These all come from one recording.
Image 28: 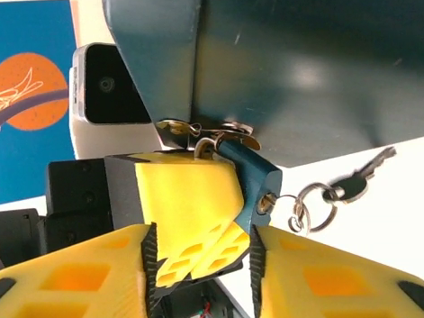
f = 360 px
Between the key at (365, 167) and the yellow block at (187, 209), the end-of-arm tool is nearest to the yellow block.
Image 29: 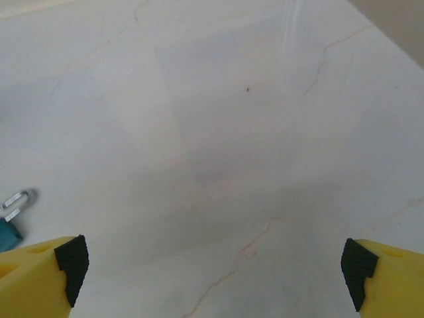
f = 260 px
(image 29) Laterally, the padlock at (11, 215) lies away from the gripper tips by 15.3 centimeters left.
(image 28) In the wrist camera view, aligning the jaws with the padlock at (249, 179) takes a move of 1.5 centimeters right and 0.2 centimeters up.
